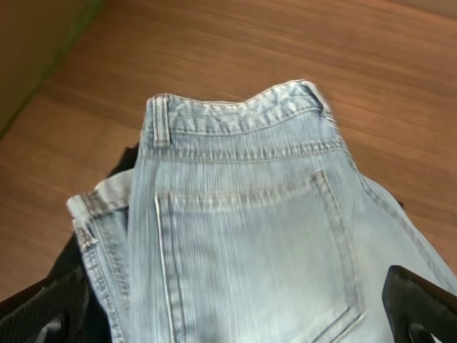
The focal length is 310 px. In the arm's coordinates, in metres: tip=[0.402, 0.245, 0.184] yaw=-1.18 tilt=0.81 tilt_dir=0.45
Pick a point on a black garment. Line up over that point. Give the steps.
Black garment: pixel (70, 256)
Where the gripper would land: (247, 283)
Gap right in the picture ≈ -0.165 m
Gap up in the picture ≈ 0.022 m
Picture right, in the arm's axes = (cos(yaw), sin(yaw)) = (cos(-1.18), sin(-1.18)) = (0.381, -0.925)
Picture up, in the arm's axes = (-sin(yaw), cos(yaw)) = (0.925, 0.381)
Move = gap right * picture right + gap up * picture up = -0.165 * (0.381, -0.925) + 0.022 * (0.925, 0.381) = (-0.043, 0.161) m
New position = tip + move = (0.402, 0.245) + (-0.043, 0.161) = (0.359, 0.406) m
Distance to move = sqrt((-0.043)^2 + 0.161^2) = 0.167 m
Already lined up (within 0.02 m)? 0.167 >= 0.02, so no
